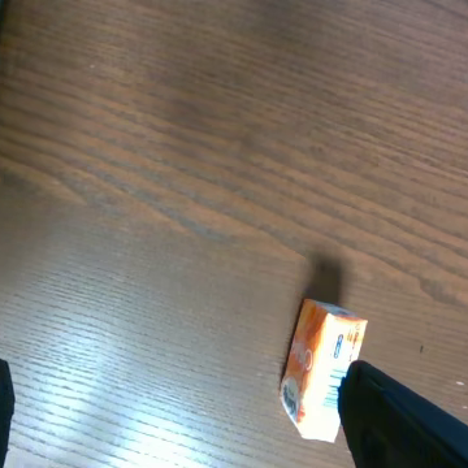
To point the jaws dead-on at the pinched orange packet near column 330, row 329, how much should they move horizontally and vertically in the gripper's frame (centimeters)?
9.2cm to the right, then 8.4cm down

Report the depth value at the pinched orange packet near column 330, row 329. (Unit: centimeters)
24.3cm

